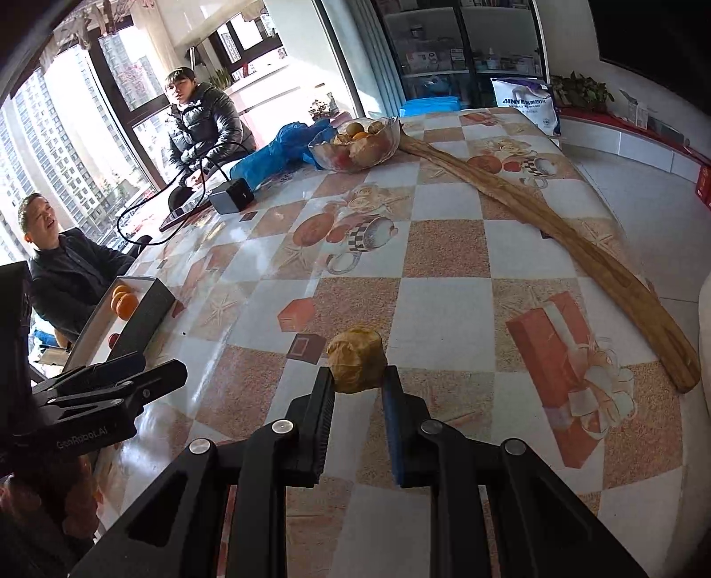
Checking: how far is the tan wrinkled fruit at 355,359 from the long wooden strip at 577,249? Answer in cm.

16.5 cm

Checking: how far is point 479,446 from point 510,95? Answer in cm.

162.9 cm

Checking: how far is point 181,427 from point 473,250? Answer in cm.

25.6 cm

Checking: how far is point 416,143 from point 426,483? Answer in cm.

37.6 cm

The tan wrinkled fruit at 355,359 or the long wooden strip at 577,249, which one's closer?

the tan wrinkled fruit

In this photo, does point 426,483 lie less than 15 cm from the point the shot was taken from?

yes

